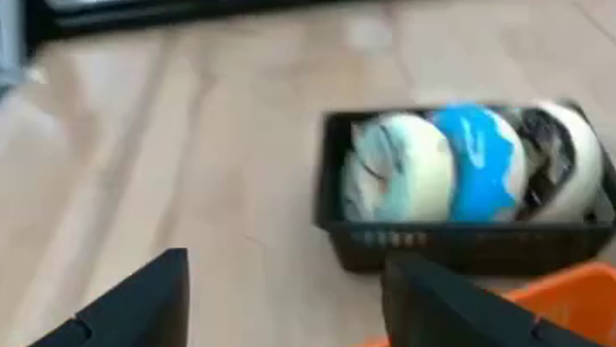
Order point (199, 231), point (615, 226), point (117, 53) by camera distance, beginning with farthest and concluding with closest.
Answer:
point (117, 53) > point (199, 231) > point (615, 226)

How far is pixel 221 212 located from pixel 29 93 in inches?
12.19

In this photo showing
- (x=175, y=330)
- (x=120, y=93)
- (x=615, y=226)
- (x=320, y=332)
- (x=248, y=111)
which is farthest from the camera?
(x=120, y=93)

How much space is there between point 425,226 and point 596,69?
285mm

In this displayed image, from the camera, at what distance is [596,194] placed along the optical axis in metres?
0.30

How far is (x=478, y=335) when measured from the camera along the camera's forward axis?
0.07m

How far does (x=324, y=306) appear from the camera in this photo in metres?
0.31

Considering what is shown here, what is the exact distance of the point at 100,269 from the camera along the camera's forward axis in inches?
13.48

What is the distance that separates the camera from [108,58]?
23.56 inches

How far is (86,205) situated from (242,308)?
0.16 m

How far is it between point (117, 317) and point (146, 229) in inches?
12.20

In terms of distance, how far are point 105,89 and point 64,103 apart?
1.68 inches

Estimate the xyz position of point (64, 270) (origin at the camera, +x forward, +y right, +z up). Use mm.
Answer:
(343, -159, -64)

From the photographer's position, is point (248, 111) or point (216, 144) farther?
point (248, 111)

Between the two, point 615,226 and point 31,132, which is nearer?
point 615,226

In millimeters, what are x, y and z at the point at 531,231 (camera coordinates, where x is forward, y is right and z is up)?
(279, 104, -28)

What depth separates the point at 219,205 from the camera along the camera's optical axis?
38.3cm

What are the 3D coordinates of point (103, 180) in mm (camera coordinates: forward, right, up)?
(418, -161, -5)

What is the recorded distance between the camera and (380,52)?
54.2 centimetres

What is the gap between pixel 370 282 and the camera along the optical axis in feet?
1.05

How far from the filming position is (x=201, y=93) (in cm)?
51.3

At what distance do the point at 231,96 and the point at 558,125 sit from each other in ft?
0.93

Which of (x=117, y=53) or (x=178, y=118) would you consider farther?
(x=117, y=53)
